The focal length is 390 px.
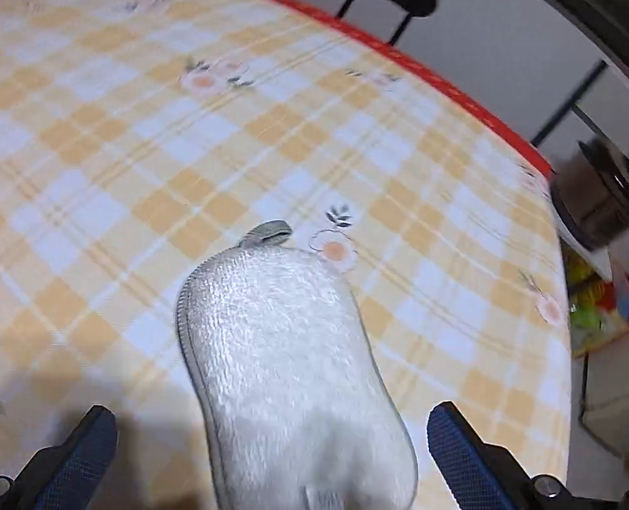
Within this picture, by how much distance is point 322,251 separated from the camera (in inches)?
9.07

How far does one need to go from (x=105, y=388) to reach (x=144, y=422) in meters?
0.025

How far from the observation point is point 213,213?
22.1 cm

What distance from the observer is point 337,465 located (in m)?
0.149

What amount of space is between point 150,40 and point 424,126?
0.274 m

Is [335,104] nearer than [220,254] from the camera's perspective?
No

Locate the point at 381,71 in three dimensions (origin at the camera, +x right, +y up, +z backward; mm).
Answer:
(78, 202, -386)

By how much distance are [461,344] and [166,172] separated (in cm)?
21.2

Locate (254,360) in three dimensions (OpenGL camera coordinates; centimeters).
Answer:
(-2.7, -4.7, -16.7)

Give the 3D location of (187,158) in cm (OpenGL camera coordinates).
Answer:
(-8.1, 6.4, -23.7)

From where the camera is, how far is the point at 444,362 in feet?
0.694

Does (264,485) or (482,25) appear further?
(482,25)

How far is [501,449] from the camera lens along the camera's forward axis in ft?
0.264

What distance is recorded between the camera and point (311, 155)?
0.893ft

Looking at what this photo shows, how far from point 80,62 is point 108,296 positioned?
238mm

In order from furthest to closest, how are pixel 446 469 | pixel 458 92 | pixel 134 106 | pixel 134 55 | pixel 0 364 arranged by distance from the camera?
pixel 458 92 → pixel 134 55 → pixel 134 106 → pixel 0 364 → pixel 446 469

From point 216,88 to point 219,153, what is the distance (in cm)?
8.0

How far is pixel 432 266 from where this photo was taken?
25.3 centimetres

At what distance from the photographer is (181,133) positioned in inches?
9.77

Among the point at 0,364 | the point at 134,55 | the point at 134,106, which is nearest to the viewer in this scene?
the point at 0,364

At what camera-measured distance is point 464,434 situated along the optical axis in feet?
0.292

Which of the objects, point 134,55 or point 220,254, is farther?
point 134,55

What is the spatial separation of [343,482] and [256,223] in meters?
0.150
